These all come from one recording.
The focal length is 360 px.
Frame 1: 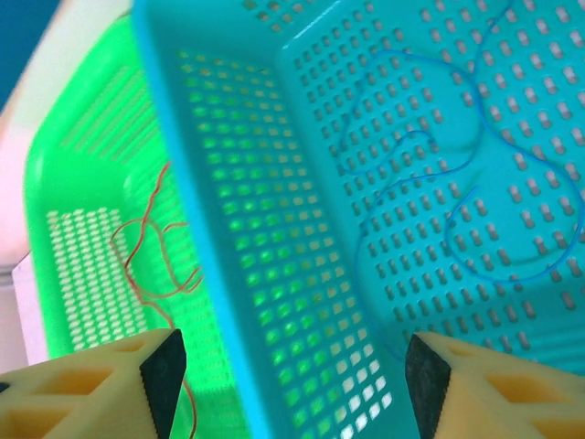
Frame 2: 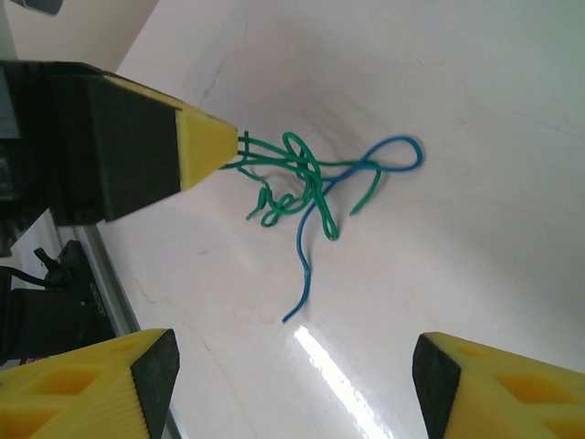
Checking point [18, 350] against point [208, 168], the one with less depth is point [208, 168].
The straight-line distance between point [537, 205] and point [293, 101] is 17.9 cm.
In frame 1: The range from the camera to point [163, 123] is 20.5 cm.
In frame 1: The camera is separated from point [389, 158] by 23.4 cm.
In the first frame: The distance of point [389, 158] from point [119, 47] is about 20.8 cm.
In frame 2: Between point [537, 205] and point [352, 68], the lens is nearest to point [537, 205].
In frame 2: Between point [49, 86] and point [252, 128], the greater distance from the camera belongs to point [252, 128].
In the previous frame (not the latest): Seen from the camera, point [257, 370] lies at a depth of 17.6 cm.
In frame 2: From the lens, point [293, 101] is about 27.8 cm away.
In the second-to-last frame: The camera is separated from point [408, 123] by 22.6 cm.
